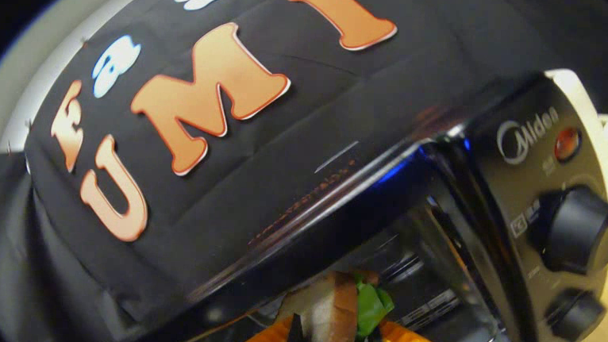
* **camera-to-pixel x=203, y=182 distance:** 22 inches.
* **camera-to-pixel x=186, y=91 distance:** 21 inches.
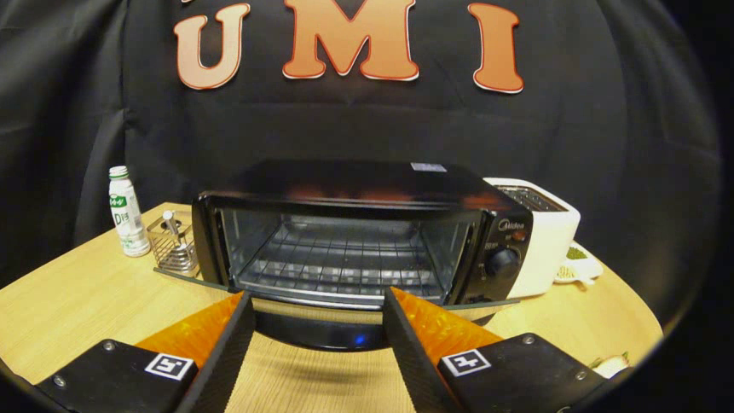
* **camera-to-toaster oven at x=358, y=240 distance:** 17 inches.
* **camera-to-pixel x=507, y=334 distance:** 11 inches.
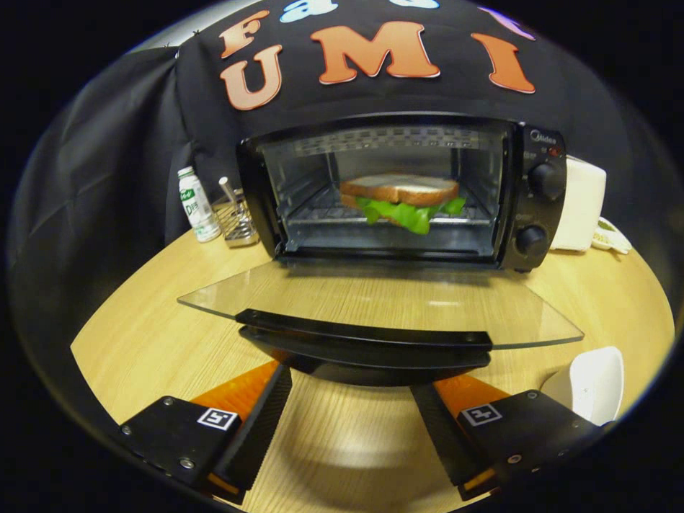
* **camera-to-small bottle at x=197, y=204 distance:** 16 inches.
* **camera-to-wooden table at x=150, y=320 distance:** 11 inches.
